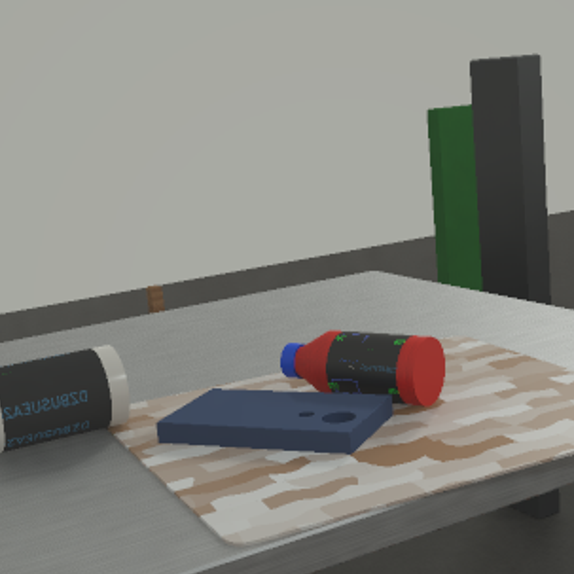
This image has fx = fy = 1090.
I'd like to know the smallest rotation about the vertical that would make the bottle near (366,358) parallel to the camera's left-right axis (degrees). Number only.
34
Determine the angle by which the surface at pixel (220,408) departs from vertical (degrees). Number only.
90
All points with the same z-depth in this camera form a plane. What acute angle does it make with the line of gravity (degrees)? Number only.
11
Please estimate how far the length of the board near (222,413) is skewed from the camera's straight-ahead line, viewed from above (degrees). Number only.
64
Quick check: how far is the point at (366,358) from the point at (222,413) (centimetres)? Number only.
12
